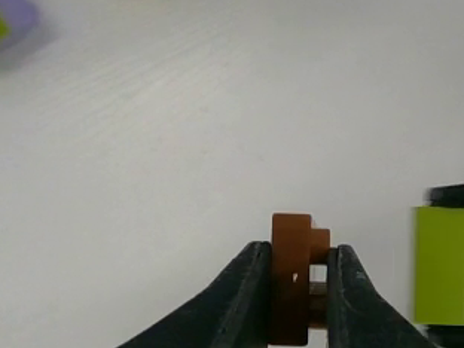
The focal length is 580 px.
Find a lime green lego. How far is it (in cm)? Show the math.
Position in the image: (455, 240)
Endpoints: (457, 208), (457, 324)
Size in pixels = 324 - 208 = 116 px
Physical size ≈ 3.0 cm
Depth = focal length × physical size / size in pixels = 580 × 3.0 / 116 = 15.0 cm
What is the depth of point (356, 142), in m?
0.447
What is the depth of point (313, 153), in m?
0.426
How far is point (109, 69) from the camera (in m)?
0.354
